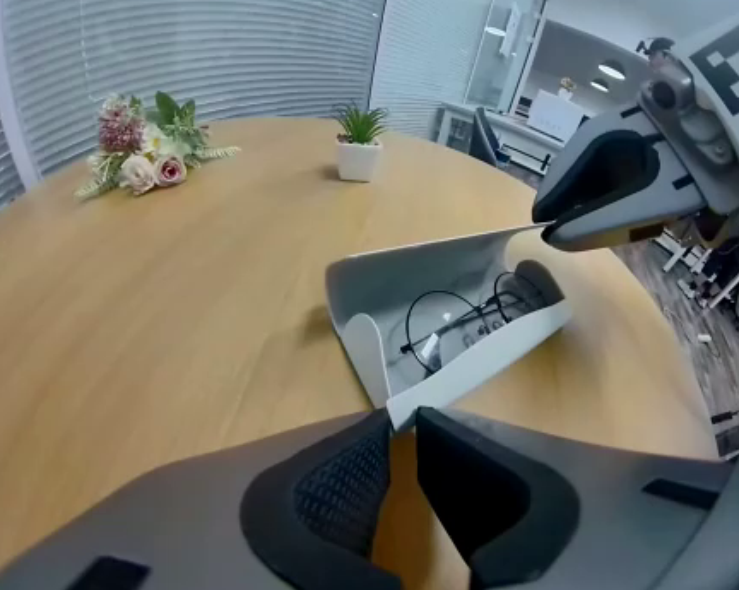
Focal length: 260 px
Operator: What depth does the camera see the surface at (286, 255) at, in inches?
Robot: 7.7
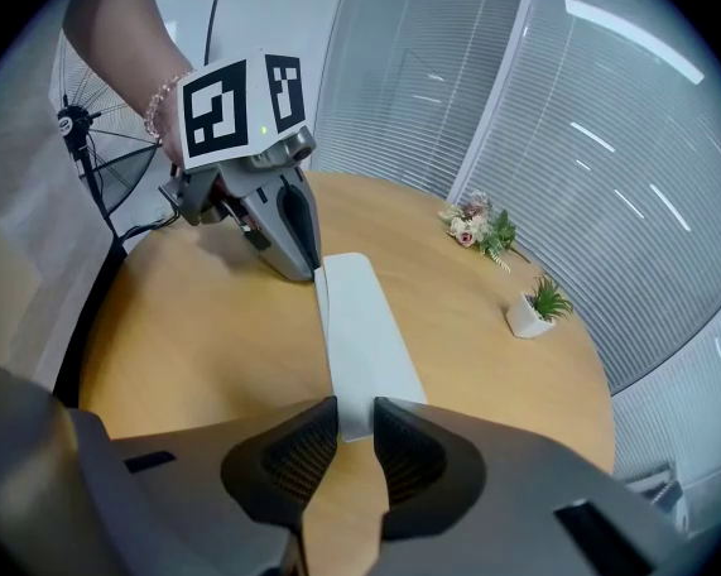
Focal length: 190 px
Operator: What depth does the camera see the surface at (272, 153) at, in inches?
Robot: 5.0
